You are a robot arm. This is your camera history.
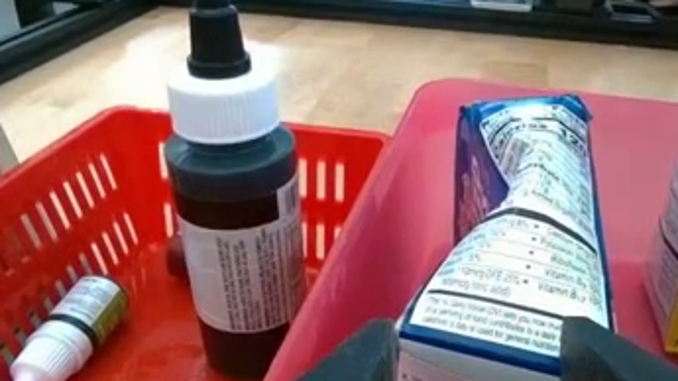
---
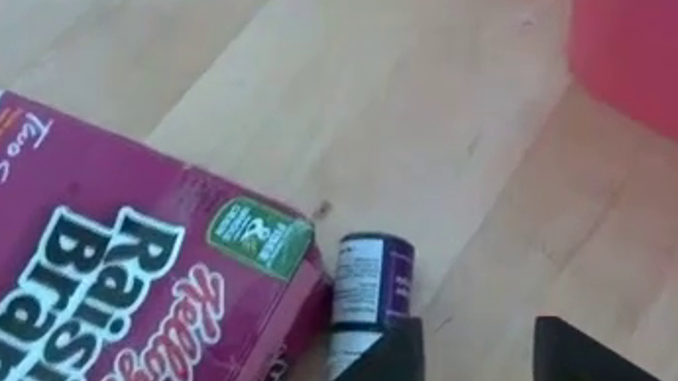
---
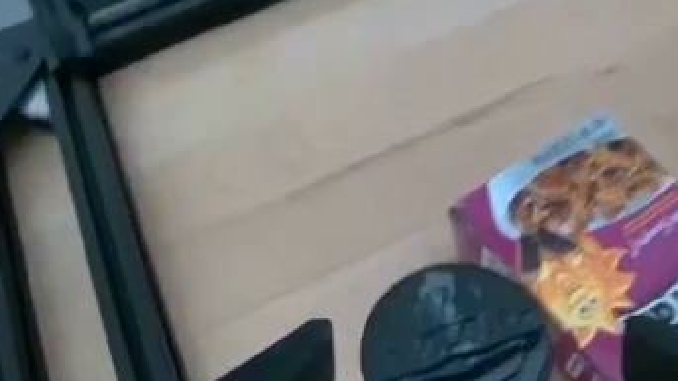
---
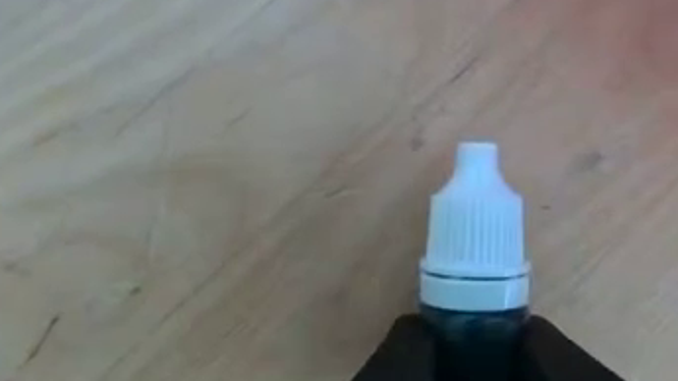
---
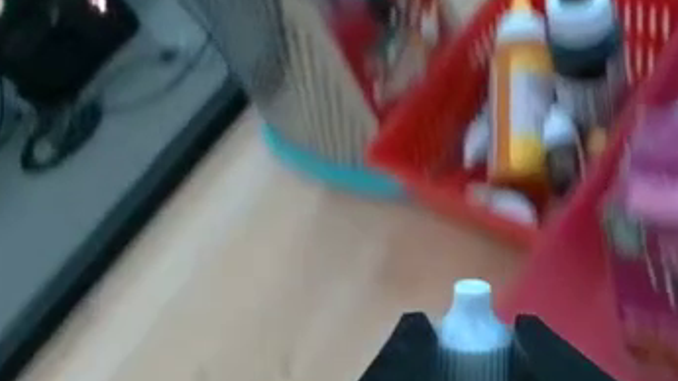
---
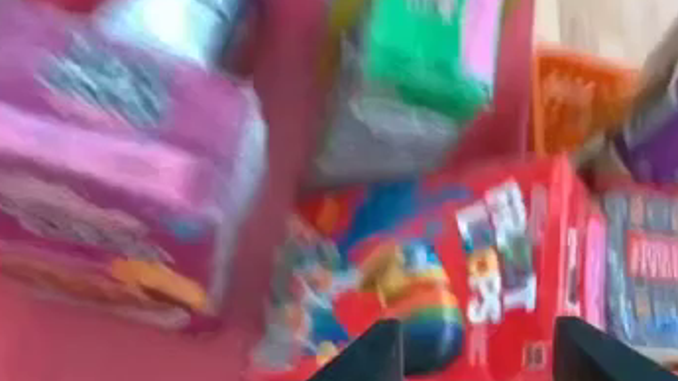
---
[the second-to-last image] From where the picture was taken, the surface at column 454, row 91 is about 350 mm away.
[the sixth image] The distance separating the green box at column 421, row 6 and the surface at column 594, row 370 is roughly 139 mm.
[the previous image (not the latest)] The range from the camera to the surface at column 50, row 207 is 2172 mm.
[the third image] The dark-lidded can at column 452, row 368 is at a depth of 154 mm.
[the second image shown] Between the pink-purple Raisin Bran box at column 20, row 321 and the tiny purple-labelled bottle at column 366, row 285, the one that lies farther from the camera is the tiny purple-labelled bottle.
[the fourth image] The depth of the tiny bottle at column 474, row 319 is 93 mm.
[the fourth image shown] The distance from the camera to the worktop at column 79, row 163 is 102 mm.
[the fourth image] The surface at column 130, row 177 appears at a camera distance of 103 mm.
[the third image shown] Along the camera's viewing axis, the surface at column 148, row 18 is 348 mm out.
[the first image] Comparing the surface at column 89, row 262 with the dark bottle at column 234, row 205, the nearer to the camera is the dark bottle at column 234, row 205.
